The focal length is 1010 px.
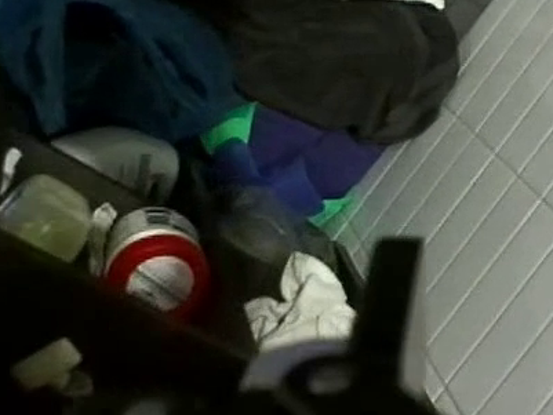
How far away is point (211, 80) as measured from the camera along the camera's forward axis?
1.330 metres

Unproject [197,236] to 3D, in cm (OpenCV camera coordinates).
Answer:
(-8.0, 3.1, 114.9)

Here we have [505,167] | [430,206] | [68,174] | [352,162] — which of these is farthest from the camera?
[352,162]

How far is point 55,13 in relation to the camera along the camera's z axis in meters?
1.126

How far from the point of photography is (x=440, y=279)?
129.7 cm

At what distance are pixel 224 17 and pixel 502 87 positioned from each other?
1.317 feet

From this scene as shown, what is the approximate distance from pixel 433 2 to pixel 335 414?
147.4 centimetres

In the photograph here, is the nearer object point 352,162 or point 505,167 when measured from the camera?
point 505,167

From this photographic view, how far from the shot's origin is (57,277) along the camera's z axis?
88.3 centimetres

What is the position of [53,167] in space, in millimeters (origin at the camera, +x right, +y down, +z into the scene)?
(-224, -43, 1133)

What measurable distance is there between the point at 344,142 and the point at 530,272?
1.737 feet

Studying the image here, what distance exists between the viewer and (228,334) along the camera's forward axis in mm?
1072

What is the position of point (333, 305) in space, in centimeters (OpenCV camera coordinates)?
(7.0, 11.9, 124.8)

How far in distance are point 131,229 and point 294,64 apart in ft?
1.562

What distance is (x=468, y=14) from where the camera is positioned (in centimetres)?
159.5

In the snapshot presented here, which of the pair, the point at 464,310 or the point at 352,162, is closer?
the point at 464,310

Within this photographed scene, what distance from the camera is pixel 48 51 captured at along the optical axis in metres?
1.090

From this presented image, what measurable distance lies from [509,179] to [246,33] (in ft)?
1.428

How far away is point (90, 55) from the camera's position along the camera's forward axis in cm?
125.7

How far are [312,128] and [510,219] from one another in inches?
17.66

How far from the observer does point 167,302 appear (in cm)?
107.5

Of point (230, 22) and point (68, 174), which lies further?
point (230, 22)

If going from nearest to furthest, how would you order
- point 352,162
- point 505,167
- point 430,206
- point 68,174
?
point 68,174 → point 505,167 → point 430,206 → point 352,162
